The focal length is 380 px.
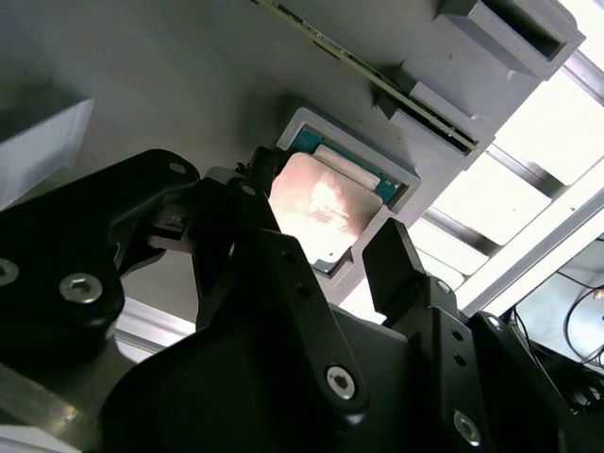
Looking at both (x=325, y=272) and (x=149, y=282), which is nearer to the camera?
(x=325, y=272)

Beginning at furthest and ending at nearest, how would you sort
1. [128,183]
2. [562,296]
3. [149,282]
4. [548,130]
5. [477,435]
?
[562,296], [149,282], [548,130], [128,183], [477,435]

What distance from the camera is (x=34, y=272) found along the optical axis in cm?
6.1

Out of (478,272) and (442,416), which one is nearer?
(442,416)

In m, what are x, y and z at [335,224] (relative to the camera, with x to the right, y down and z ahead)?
(0.014, 0.000, 0.151)

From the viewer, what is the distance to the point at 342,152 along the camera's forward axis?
0.463 ft

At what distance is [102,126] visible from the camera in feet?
0.481

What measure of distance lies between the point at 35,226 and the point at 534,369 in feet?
0.384

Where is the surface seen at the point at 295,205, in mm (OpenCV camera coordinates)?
(-2, -7, 145)

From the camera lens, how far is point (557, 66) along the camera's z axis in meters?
0.111

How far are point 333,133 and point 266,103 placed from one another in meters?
0.029

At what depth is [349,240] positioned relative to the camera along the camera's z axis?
0.511ft

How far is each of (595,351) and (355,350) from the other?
1634 millimetres

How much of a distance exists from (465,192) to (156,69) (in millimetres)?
139

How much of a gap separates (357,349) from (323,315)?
0.45 inches

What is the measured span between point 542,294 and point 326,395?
1.321 metres

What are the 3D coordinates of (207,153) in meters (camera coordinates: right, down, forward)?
(-0.038, -0.029, 0.153)

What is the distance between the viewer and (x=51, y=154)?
0.135 meters

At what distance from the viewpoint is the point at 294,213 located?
14.8cm

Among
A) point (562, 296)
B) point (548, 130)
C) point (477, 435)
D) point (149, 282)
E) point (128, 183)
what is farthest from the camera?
point (562, 296)

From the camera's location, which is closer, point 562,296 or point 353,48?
point 353,48

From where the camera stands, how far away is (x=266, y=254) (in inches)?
3.34

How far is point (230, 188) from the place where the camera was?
11.1cm
